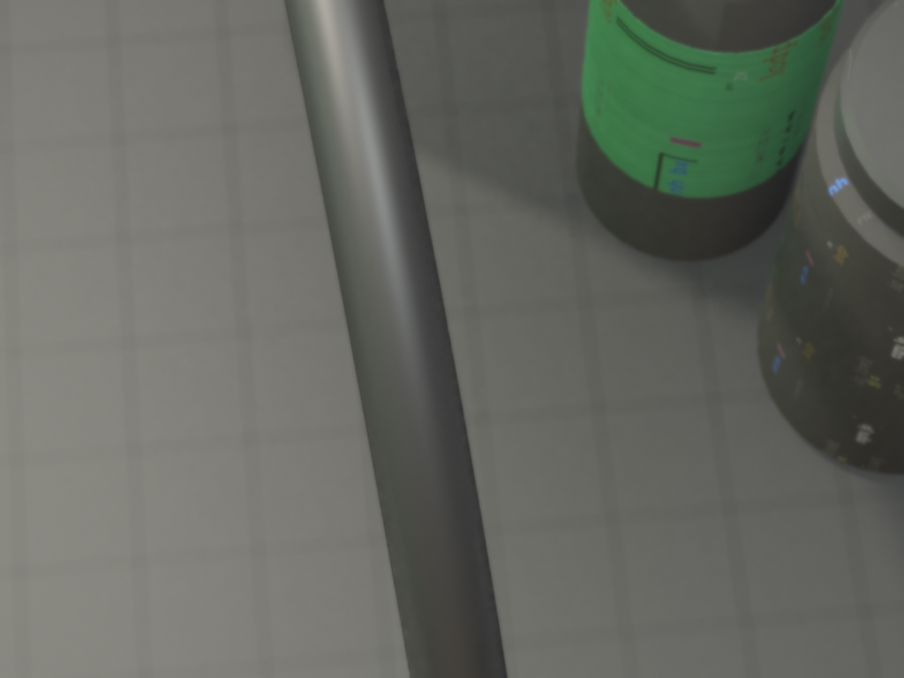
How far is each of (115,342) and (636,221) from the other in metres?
0.143

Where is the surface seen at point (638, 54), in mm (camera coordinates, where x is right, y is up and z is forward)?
(44, 67, 600)

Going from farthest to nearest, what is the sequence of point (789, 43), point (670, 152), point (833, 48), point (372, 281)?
1. point (833, 48)
2. point (670, 152)
3. point (789, 43)
4. point (372, 281)

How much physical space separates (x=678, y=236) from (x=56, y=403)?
0.170 meters

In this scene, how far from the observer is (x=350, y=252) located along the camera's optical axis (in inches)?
14.37

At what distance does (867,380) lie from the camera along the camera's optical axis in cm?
61.1

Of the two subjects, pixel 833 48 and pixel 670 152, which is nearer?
pixel 670 152

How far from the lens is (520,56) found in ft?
2.345

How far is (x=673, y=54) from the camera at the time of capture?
59.0 cm

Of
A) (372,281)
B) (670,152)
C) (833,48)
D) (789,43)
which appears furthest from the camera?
(833,48)

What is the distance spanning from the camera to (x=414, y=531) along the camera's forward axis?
368mm

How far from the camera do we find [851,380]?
2.023 feet

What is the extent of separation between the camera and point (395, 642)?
650mm

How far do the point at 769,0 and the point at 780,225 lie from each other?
0.458 feet

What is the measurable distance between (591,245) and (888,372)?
0.116m

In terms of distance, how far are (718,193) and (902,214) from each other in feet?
0.379

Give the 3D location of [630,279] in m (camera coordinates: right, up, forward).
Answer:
(0.048, 0.016, 0.688)

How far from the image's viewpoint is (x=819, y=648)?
25.55 inches

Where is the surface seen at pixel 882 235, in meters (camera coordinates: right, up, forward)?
(0.093, 0.022, 0.553)

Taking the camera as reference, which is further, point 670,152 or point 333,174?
point 670,152

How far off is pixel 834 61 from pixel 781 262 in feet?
0.363

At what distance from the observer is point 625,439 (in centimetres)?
67.1
